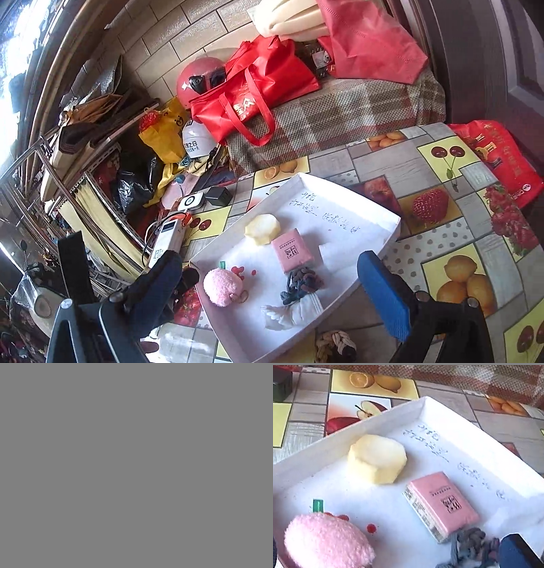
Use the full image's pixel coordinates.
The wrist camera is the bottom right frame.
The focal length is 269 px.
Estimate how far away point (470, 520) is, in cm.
26.1
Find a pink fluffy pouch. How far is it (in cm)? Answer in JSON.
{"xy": [328, 553], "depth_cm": 19.3}
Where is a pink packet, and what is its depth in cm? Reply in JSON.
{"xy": [440, 512], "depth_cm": 25.9}
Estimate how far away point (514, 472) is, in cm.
34.3
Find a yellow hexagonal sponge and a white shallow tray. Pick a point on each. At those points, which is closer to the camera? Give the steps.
Yellow hexagonal sponge: at (376, 464), depth ~ 29.1 cm
White shallow tray: at (494, 469), depth ~ 36.2 cm
Comparison: 29.1 < 36.2
Closer to the camera: yellow hexagonal sponge
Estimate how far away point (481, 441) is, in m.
0.36
